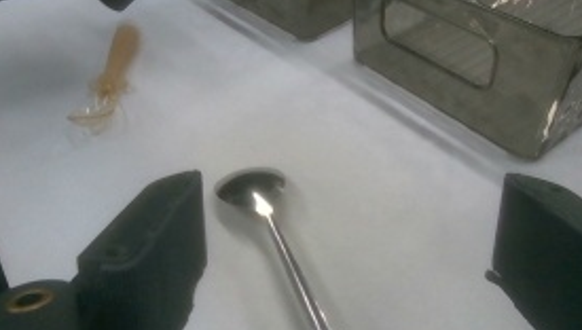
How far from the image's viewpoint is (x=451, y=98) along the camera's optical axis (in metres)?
0.268

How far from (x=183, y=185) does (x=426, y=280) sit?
0.486ft

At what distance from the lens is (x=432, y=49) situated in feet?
0.866

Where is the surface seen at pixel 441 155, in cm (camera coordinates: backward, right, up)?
(-25.9, 8.6, 0.5)

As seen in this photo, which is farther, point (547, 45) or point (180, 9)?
point (180, 9)

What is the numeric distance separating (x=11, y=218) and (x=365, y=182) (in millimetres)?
195

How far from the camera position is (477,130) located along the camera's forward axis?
0.264 m

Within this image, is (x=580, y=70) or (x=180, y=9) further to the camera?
(x=180, y=9)

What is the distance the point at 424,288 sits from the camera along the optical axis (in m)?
0.201

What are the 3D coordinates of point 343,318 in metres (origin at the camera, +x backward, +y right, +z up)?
(-0.196, 0.023, -0.066)

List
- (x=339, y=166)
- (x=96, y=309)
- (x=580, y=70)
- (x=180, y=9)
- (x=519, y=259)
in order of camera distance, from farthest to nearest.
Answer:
(x=180, y=9)
(x=339, y=166)
(x=580, y=70)
(x=519, y=259)
(x=96, y=309)

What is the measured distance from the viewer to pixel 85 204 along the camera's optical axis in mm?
260

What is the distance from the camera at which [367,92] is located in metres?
0.308

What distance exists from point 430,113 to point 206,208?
5.87 inches

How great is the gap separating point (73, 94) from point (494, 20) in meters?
0.284

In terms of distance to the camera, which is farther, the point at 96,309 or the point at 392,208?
the point at 392,208

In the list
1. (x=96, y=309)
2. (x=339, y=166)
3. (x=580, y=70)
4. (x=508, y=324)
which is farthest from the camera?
(x=339, y=166)

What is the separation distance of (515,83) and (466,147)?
48 millimetres

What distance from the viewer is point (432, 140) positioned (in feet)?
0.879

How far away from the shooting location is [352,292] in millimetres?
204

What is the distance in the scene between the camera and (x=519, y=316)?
188 mm

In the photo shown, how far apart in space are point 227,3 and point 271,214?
257 millimetres

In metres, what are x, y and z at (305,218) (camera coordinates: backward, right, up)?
(-0.237, 0.008, -0.028)
